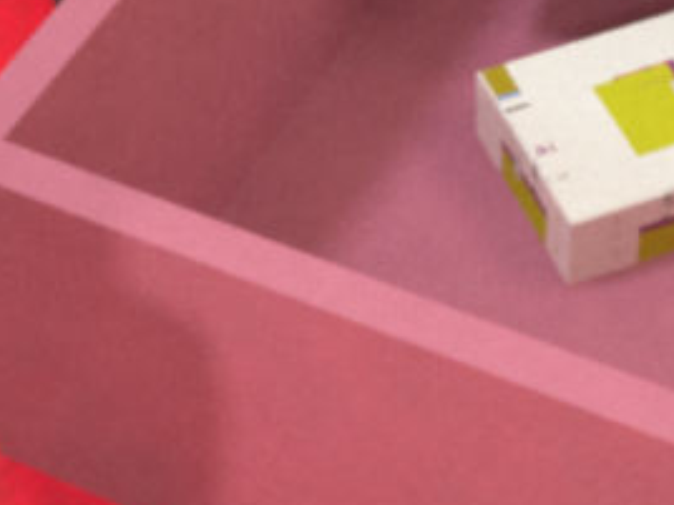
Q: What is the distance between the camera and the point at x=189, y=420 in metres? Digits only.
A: 0.62
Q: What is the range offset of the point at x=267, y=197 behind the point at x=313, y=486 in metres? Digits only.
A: 0.12
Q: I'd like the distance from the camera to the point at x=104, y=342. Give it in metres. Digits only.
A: 0.62
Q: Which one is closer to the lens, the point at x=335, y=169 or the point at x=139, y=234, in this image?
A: point at x=139, y=234
